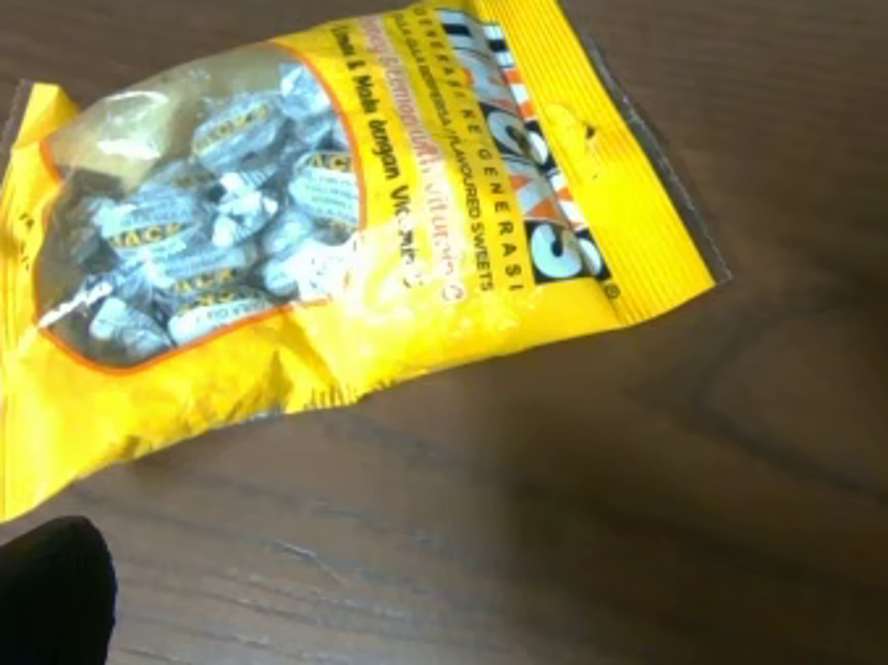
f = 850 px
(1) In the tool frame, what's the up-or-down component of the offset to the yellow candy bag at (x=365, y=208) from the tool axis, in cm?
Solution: Up 0.6 cm.
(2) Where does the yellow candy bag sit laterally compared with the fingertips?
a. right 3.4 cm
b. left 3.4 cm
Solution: b.
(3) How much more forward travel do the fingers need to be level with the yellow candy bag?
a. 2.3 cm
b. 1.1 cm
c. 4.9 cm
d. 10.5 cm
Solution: d.
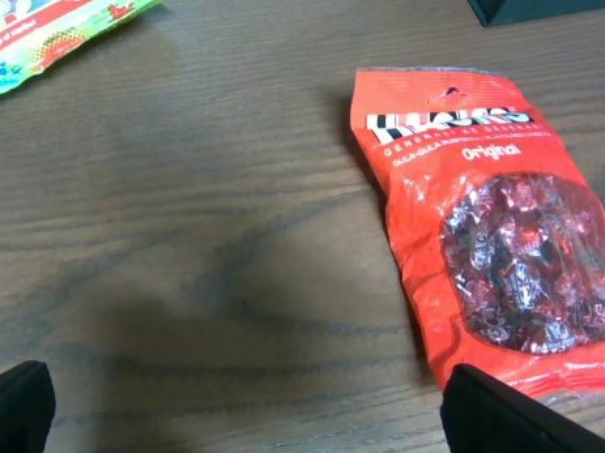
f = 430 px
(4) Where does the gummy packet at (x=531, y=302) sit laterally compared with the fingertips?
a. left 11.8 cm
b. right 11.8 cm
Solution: b.
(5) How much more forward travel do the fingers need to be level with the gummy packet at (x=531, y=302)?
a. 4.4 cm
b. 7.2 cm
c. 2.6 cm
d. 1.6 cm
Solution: b.
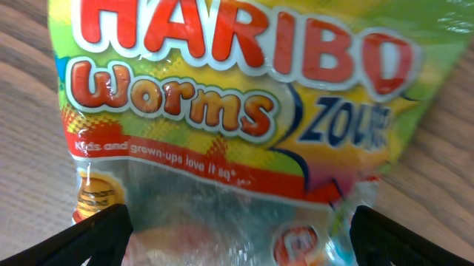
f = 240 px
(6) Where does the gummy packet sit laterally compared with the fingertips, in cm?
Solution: Right 0.3 cm.
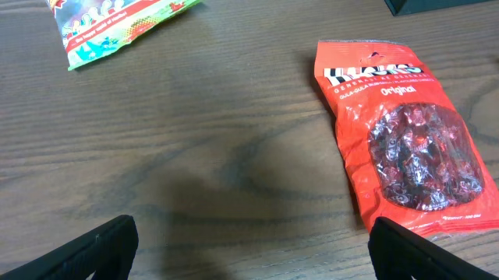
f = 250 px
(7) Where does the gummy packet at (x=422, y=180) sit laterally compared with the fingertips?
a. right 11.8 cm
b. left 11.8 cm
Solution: a.
